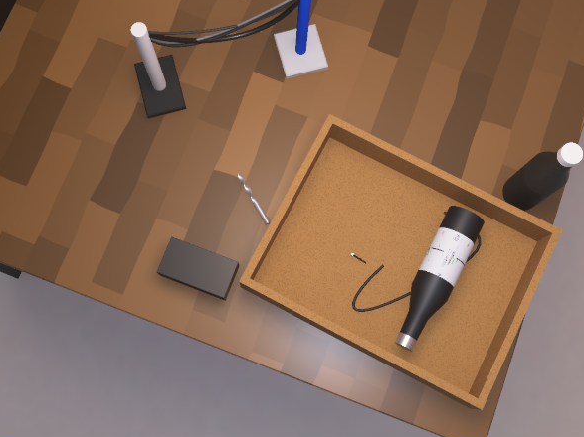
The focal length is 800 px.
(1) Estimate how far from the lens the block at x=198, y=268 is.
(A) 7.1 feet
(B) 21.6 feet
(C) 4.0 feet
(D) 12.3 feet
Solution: C
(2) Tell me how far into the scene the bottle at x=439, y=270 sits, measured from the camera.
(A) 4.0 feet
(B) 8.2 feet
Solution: A
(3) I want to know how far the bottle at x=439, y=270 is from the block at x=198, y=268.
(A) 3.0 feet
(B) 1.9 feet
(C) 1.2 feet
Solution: C
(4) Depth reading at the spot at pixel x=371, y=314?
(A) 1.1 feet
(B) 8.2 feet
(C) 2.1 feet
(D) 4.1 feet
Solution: D
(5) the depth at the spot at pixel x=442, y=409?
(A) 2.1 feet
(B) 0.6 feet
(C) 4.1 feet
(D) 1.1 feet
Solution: C
